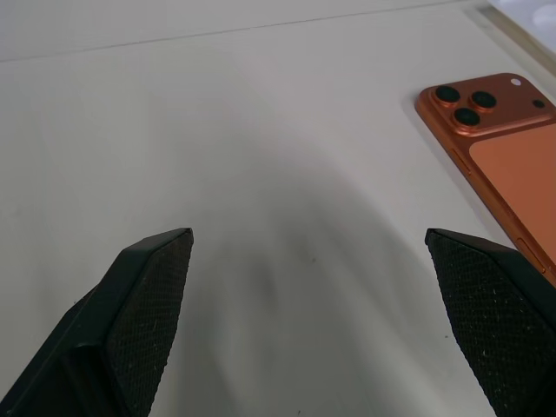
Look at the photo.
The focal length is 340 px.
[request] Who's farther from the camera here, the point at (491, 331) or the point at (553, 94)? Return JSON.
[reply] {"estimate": "point at (553, 94)"}
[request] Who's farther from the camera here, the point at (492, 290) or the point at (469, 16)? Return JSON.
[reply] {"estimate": "point at (469, 16)"}
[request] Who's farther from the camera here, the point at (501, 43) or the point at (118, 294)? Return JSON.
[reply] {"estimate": "point at (501, 43)"}
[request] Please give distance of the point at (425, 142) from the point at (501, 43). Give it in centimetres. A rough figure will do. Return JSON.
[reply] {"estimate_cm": 14}
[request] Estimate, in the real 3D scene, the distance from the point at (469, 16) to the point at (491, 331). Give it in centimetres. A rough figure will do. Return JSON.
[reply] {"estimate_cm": 30}
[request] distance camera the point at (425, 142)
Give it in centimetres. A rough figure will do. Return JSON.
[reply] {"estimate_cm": 20}
